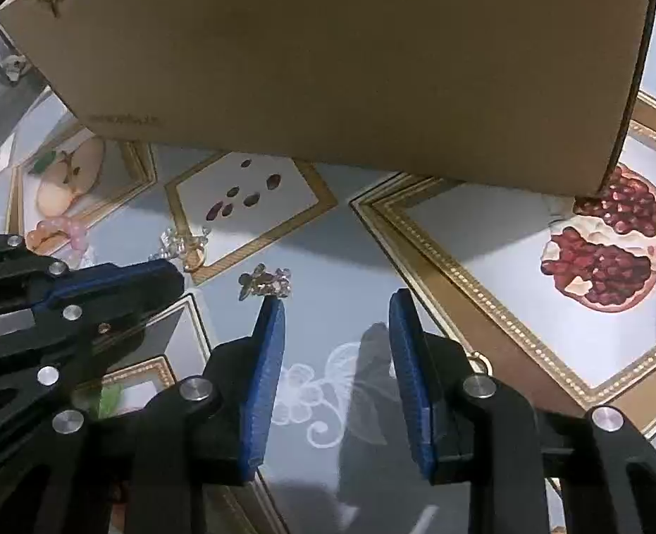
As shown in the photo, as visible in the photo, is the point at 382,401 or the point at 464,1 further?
the point at 382,401

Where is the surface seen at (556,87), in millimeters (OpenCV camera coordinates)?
(62, -47, 98)

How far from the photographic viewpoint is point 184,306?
16.8 cm

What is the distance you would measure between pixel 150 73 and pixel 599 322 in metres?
0.20

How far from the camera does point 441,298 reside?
5.47 inches

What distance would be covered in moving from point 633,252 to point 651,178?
0.03 metres

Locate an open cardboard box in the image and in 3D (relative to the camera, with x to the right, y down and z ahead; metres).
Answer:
[374, 17], at (0.012, -0.065, 0.101)

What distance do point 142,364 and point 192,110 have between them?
0.11 meters

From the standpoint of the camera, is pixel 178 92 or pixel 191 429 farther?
pixel 178 92

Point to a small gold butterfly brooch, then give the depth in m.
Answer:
(263, 281), 0.162 m

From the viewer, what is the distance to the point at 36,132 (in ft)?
0.97

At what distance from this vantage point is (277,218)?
17.5 cm

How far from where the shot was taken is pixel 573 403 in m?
0.11

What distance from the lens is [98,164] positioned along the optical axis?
0.778 ft

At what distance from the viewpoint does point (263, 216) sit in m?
0.18

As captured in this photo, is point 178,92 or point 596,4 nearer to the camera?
point 596,4

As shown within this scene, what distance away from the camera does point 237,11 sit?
0.11 metres

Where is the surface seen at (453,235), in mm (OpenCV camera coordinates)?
(44, -10, 148)

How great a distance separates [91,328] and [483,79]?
14.4cm
